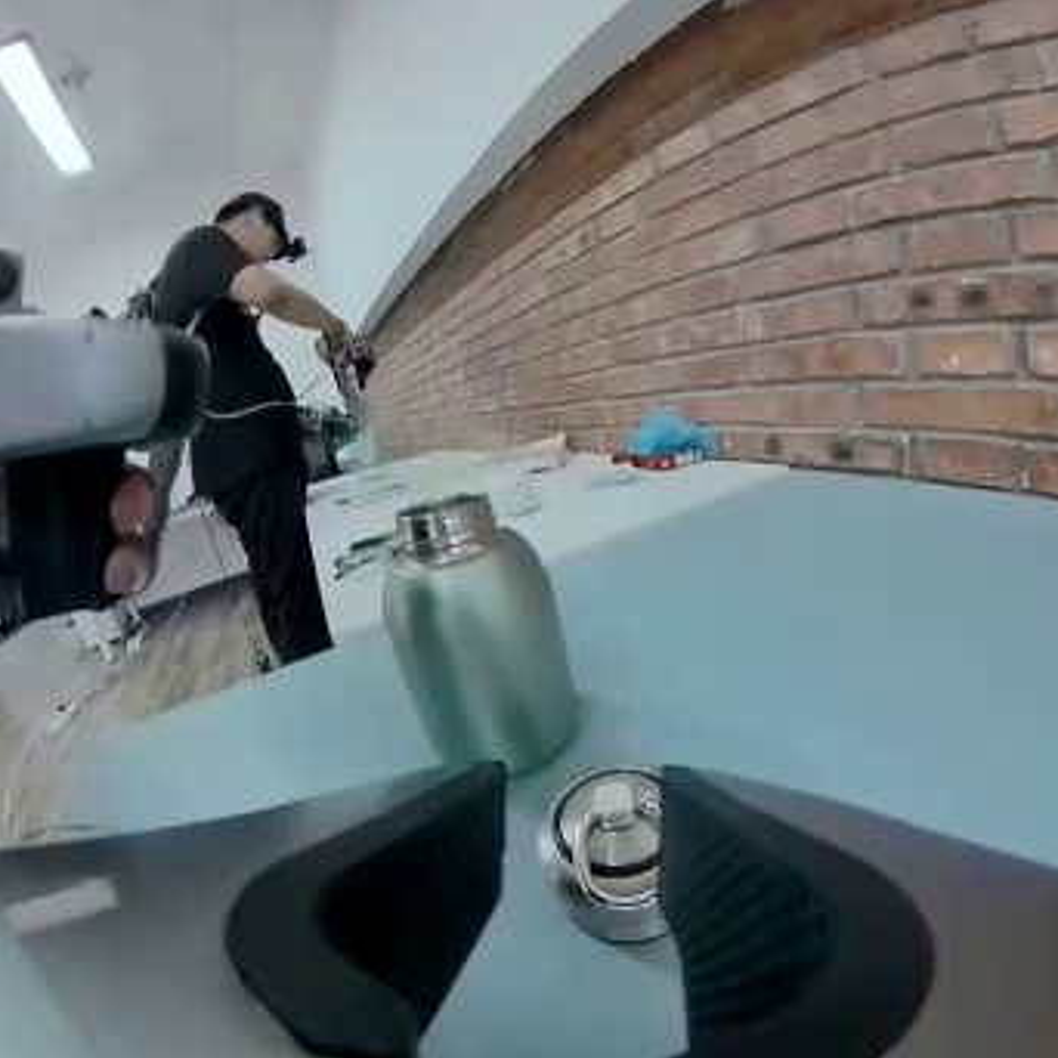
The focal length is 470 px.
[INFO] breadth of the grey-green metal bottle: 6.7 cm
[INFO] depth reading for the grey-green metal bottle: 17.0 cm
